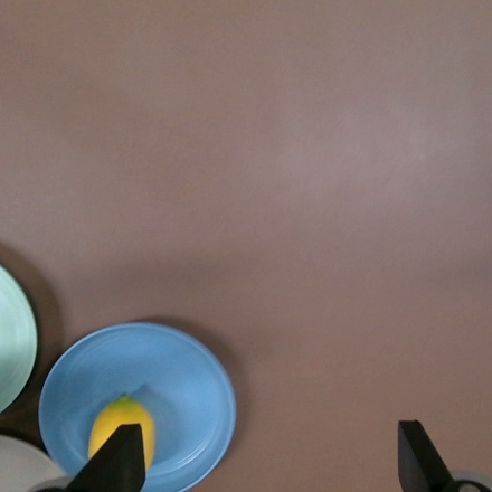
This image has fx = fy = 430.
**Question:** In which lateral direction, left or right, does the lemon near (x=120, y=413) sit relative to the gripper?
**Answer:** To grasp the lemon near (x=120, y=413), the jaws have to slide left.

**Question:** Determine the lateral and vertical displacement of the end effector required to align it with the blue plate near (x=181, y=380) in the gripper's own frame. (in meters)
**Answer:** The alignment correction needed for the blue plate near (x=181, y=380) in the gripper's own frame is 0.115 m left and 0.093 m down.

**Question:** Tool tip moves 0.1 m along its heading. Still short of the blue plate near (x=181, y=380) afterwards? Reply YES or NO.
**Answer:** YES.

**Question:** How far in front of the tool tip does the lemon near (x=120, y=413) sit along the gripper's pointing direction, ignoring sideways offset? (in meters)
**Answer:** The axial distance from the jaws to the lemon near (x=120, y=413) is 0.254 m.

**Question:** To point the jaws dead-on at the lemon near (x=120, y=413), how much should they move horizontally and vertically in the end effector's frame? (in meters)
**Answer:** Aligning the claw with the lemon near (x=120, y=413) in the gripper frame takes 0.167 m left and 0.112 m down.

